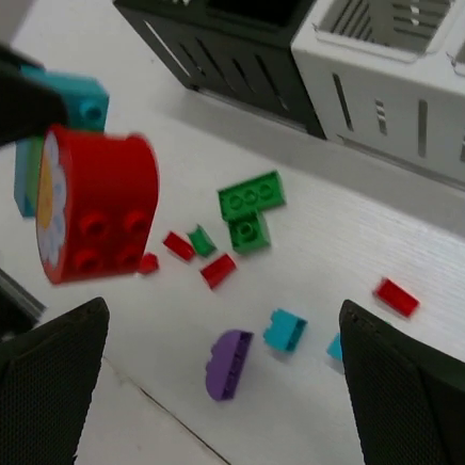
The red rounded lego @ [98, 180] is the target. Which way does the purple lego @ [229, 351] have to move in the image to reach it, right or left? left
Take the red rounded lego @ [98, 180] as the reference point: in the frame, is the teal lego @ [281, 336] up or down from it? down
In terms of the image's left and right, which way does the green brick @ [257, 194] go to reach the red rounded lego @ [98, 180]? left
